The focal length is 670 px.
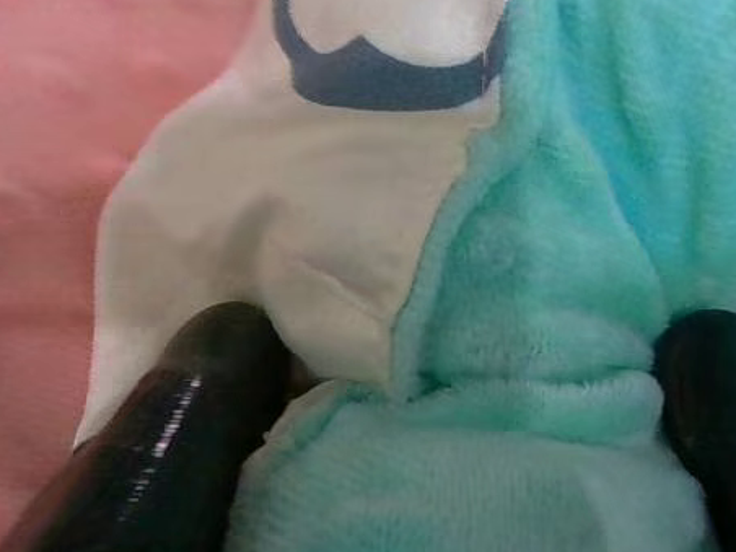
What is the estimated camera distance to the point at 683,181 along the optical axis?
0.270 ft

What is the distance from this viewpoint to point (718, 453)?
0.239 ft

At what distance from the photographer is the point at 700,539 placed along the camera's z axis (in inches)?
2.75

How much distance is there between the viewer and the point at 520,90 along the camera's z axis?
7.5 centimetres

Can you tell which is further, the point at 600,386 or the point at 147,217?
the point at 147,217

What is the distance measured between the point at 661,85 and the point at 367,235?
0.040 meters

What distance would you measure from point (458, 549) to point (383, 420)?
0.017 m

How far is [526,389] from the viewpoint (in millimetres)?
74

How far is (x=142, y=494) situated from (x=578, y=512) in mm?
43

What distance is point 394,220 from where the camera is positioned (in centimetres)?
7.8

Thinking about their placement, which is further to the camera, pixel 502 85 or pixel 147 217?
pixel 147 217

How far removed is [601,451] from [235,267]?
0.182ft

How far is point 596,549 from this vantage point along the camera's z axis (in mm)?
64

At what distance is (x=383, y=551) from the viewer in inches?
2.54

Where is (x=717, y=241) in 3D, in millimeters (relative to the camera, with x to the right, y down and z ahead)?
(47, -5, 85)

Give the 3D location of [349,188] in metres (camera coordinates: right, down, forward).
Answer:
(-0.002, -0.011, 0.083)

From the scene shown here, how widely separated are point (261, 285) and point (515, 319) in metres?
0.035

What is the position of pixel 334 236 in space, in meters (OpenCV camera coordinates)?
(-0.004, -0.005, 0.082)

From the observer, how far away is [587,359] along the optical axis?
0.078 meters

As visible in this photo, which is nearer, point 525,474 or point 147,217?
point 525,474

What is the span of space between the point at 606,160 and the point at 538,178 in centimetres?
1.1
